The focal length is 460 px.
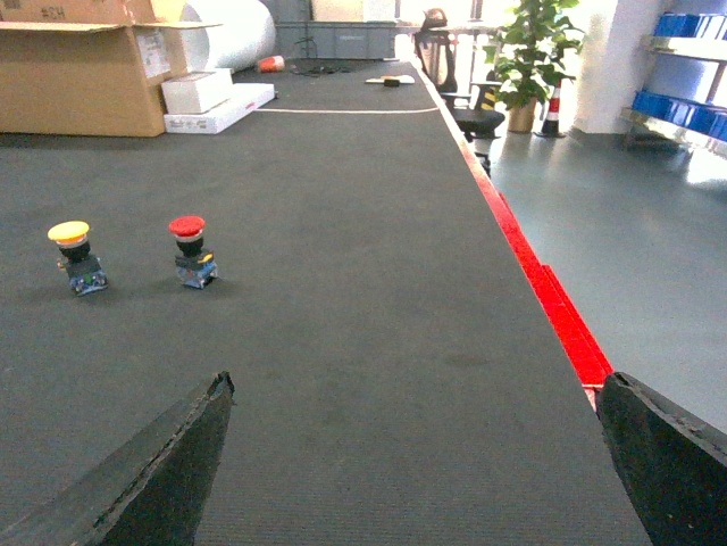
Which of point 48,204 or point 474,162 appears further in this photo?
point 474,162

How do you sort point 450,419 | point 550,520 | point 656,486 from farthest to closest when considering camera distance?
point 450,419 > point 550,520 > point 656,486

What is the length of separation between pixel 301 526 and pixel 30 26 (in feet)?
3.892

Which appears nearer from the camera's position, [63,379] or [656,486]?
[656,486]

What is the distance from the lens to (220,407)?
9.4 cm

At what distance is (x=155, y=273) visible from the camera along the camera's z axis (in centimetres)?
56.4

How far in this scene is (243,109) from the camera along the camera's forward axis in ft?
4.448

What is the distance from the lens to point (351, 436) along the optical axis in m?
0.358

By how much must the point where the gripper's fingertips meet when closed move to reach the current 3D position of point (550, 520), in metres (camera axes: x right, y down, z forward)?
(0.110, 0.136, 0.202)

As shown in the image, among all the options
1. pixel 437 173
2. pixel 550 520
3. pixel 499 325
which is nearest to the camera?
pixel 550 520

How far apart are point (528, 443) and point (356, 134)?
39.18 inches

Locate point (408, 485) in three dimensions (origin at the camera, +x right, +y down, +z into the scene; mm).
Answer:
(26, 144, 323)

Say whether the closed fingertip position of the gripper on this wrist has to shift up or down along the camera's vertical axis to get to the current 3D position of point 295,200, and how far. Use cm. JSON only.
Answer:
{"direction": "up", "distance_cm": 16.5}

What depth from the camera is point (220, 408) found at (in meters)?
0.095

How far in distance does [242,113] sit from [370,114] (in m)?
0.387

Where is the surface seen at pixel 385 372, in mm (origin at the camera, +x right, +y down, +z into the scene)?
(13, 83, 419)

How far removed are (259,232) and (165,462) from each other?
2.072 feet

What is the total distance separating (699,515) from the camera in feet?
0.241

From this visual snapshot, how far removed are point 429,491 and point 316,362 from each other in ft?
0.530

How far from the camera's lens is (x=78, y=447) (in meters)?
0.344

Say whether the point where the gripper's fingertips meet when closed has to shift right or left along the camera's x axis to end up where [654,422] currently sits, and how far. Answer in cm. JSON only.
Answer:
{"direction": "right", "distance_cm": 4.3}

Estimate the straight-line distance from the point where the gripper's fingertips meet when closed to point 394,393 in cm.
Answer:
30.6

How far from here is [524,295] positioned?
0.540 metres

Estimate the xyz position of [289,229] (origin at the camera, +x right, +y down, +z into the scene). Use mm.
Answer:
(-125, -80, 692)

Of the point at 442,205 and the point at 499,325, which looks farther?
the point at 442,205

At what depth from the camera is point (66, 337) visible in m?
0.455

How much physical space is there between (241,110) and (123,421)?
116.2 cm
